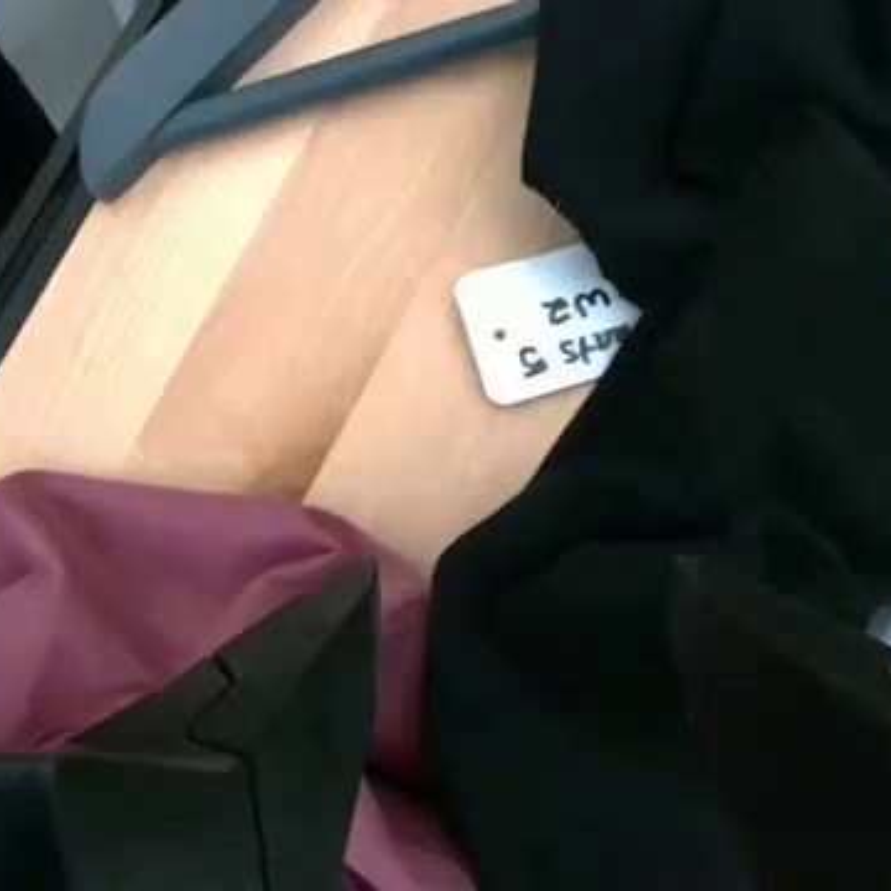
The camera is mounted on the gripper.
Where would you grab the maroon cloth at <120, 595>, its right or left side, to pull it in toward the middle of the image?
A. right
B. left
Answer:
A
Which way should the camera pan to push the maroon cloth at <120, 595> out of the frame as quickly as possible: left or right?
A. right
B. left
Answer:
A
